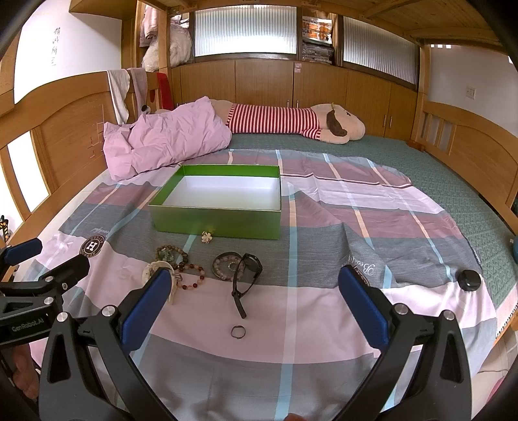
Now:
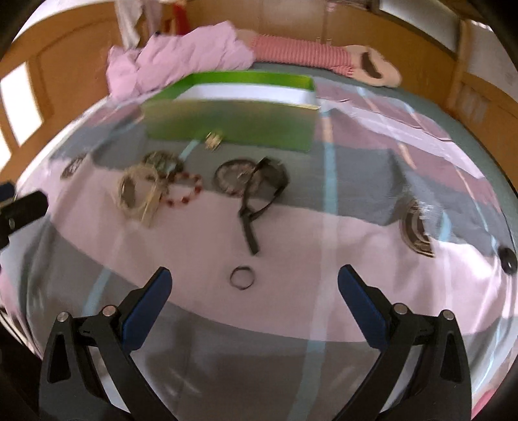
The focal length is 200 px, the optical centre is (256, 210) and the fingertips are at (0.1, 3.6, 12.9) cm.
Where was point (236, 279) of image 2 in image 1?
[234, 333]
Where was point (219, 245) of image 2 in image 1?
[222, 314]
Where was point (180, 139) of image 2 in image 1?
[181, 232]
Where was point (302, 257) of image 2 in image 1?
[274, 317]
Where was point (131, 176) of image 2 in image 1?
[153, 268]
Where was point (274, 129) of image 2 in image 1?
[250, 226]
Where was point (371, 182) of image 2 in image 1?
[324, 256]
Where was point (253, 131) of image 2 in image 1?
[236, 229]
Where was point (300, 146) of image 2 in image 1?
[271, 236]
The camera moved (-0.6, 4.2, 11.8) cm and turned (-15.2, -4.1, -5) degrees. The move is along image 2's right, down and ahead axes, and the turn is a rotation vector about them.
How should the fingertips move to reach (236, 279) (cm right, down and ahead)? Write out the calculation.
In image 1: (234, 333)
Lens distortion: too large to triangulate
Depth by eye ≈ 16.2 cm
Right of the camera ≈ -1.7 cm
Down from the camera ≈ 5.8 cm
Offset = (right, down, depth) - fingertips = (-1.7, 5.8, 16.2) - (0.1, 3.6, 12.9) = (-1.8, 2.2, 3.3) cm
If I closed now, would that point be between the fingertips? no
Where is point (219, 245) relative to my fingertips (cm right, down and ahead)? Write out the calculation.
In image 1: (222, 314)
Lens distortion: too large to triangulate
Depth by eye ≈ 18.2 cm
Right of the camera = (x - centre x) × depth / focal length = (219 - 256) × 18.2 / 200 = -3.4 cm
Down from the camera = (y - centre y) × depth / focal length = (245 - 210) × 18.2 / 200 = 3.2 cm
Offset = (right, down, depth) - fingertips = (-3.4, 3.2, 18.2) - (0.1, 3.6, 12.9) = (-3.5, -0.4, 5.3) cm
If I closed now, would that point be between the fingertips? no
